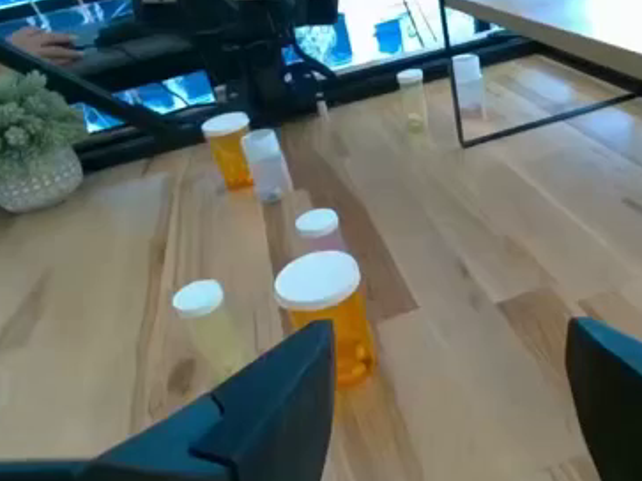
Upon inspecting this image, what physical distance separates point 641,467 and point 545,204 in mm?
383

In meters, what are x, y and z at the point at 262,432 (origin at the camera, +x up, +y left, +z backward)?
(-0.022, 0.007, -0.068)

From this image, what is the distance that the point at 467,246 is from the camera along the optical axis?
15.99 inches

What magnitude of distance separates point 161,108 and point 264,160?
13.63 inches

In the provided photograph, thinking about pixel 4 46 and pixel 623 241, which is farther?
pixel 4 46

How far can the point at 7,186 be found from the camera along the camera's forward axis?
63.7 centimetres

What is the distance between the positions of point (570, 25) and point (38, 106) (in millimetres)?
528

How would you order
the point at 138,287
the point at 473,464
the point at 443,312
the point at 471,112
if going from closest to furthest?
the point at 473,464 → the point at 443,312 → the point at 138,287 → the point at 471,112

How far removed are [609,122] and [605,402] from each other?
51.7 centimetres

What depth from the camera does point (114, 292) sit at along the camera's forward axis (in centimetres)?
47.8

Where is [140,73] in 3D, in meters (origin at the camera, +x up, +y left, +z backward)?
(0.287, 0.304, -1.034)

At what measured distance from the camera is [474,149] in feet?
1.778

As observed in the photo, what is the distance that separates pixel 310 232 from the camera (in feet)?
1.181

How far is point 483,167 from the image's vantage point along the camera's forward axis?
50.5 cm

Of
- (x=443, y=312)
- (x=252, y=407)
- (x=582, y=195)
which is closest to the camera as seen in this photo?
(x=252, y=407)

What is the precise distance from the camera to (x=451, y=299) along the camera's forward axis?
36.0 centimetres

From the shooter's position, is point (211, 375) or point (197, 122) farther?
point (197, 122)

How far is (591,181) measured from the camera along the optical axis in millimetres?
442

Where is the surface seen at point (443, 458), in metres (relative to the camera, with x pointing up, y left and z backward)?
(-0.104, -0.058, -0.265)

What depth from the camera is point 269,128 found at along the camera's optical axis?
2.398 feet

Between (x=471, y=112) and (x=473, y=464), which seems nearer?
(x=473, y=464)

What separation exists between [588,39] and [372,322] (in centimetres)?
20.6

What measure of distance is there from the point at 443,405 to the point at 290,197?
30.2 cm
